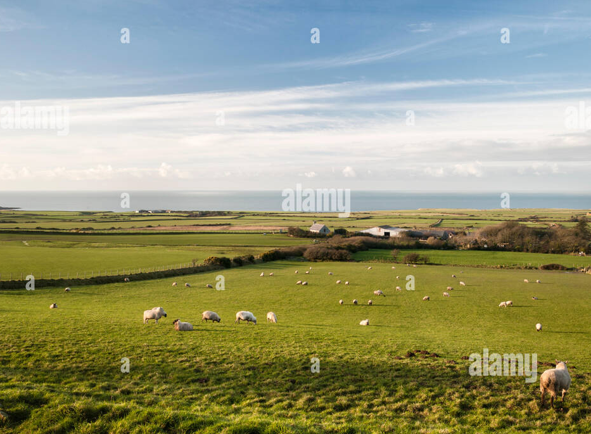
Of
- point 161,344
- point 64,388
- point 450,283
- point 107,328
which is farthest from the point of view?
point 450,283

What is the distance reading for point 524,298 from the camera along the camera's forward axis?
37.9 meters

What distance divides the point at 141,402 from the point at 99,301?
27080mm

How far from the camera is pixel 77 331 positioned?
2198 cm

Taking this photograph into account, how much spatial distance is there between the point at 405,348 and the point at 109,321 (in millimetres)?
18451

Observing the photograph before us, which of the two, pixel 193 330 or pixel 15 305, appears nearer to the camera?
pixel 193 330

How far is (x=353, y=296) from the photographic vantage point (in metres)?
39.6

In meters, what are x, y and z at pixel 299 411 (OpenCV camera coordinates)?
(0.15, 5.89, 11.55)

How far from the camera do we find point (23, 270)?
5217 centimetres

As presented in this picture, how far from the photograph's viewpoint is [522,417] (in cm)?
1087

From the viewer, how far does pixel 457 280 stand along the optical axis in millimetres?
52333

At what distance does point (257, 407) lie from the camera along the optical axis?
468 inches

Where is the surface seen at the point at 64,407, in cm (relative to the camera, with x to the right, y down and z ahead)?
(-632, 527, 1088)

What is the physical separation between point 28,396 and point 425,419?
11539 mm

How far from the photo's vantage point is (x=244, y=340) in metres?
20.8

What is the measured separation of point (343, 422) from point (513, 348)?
13422 mm

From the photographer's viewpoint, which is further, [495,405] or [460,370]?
[460,370]

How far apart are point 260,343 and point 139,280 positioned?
34.9 metres

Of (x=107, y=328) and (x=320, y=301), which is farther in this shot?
(x=320, y=301)

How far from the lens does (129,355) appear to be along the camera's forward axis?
690 inches

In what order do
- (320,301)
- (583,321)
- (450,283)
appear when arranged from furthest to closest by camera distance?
(450,283)
(320,301)
(583,321)

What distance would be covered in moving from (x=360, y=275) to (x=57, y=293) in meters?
36.9

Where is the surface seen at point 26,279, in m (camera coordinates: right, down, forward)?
(-28.91, 6.83, 43.45)
